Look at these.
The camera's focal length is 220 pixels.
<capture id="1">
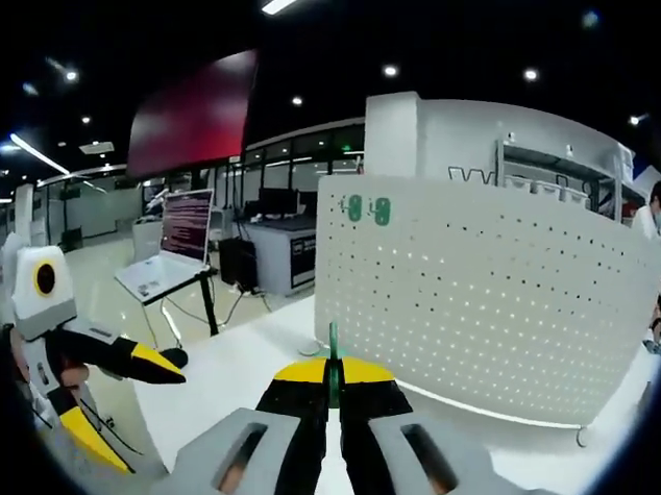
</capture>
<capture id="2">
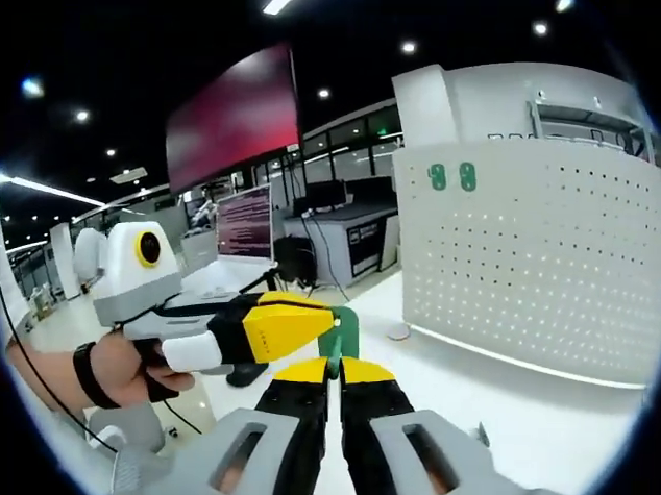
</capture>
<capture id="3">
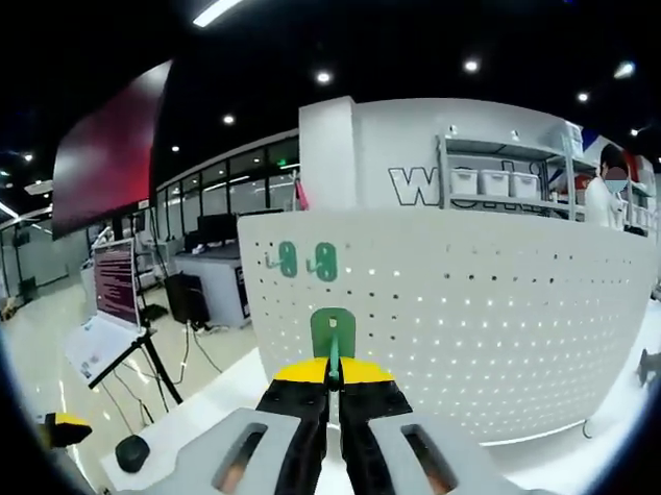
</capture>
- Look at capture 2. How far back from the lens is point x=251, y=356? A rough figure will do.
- Depth: 0.10 metres.
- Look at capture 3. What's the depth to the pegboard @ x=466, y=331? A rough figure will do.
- The camera is 0.19 metres from the pegboard @ x=466, y=331.
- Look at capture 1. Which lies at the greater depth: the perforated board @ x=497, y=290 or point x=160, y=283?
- Point x=160, y=283 is further away.
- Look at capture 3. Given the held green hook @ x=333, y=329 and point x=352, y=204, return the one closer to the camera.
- The held green hook @ x=333, y=329 is closest.
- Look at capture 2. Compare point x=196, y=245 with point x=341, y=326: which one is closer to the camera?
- Looks like point x=341, y=326.
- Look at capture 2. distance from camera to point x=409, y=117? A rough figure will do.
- About 2.27 metres.
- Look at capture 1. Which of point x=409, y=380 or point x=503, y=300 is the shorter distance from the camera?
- Point x=503, y=300, it seems.
